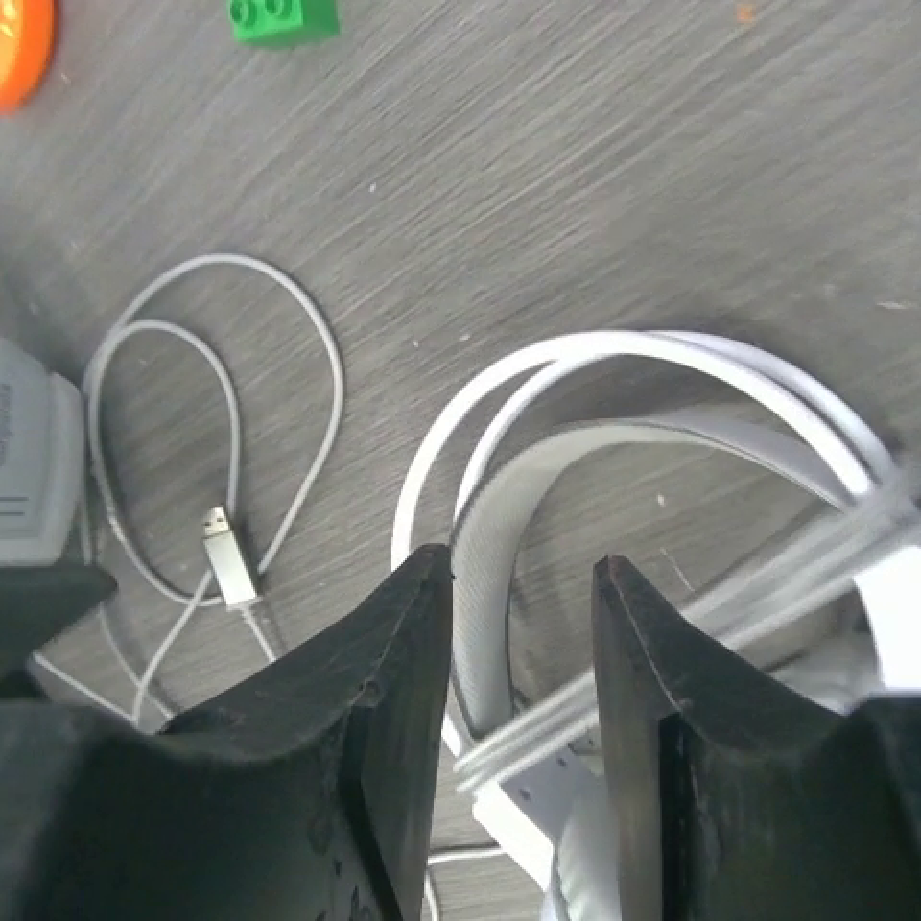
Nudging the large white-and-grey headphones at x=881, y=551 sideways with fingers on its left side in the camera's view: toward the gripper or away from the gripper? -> away from the gripper
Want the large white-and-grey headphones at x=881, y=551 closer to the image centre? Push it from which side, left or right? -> right
